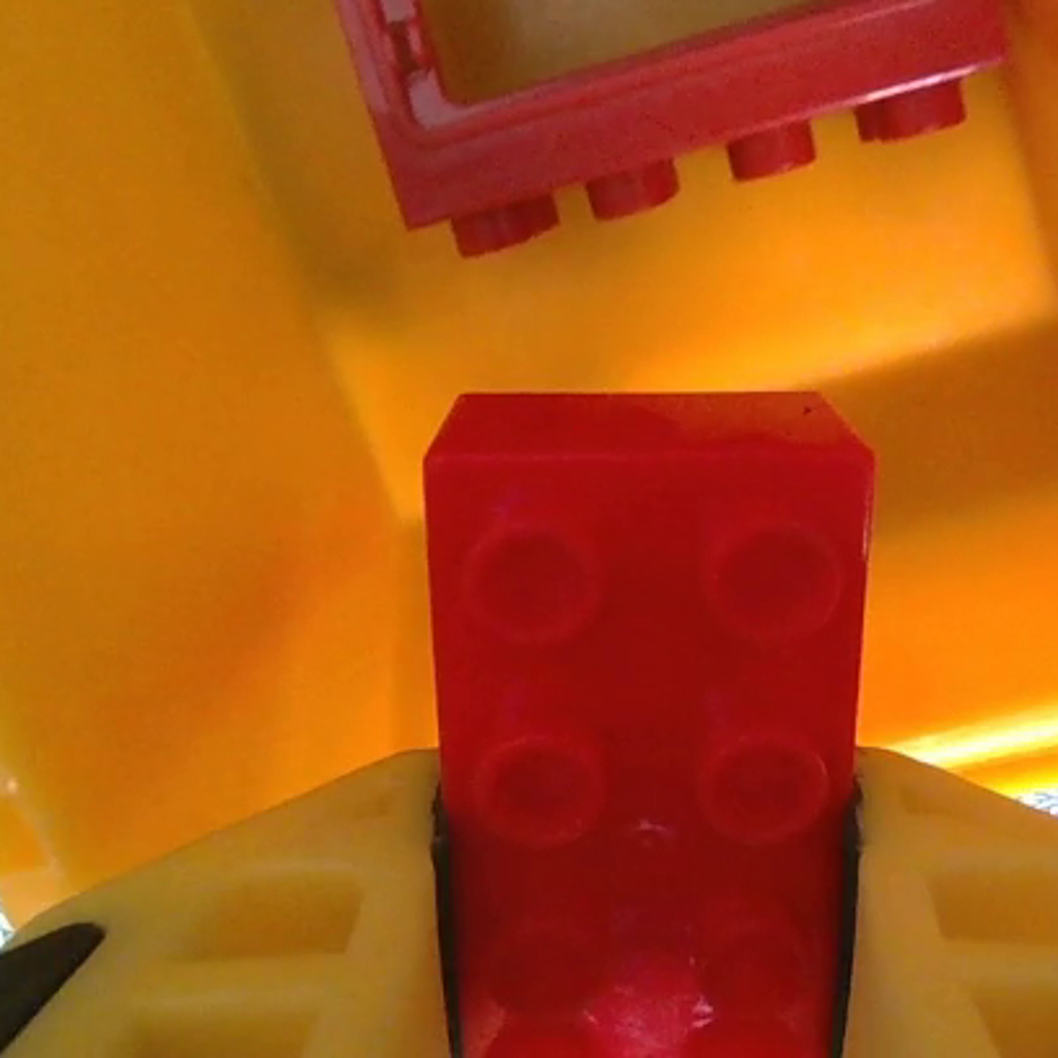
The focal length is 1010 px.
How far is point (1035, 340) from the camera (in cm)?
13.3
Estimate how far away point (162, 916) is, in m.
0.06
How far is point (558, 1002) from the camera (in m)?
0.08
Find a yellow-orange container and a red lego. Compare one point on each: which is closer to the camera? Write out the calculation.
Yellow-orange container: at (128, 351), depth ≈ 10.2 cm
Red lego: at (652, 558), depth ≈ 7.1 cm
Comparison: 7.1 < 10.2
Closer: red lego
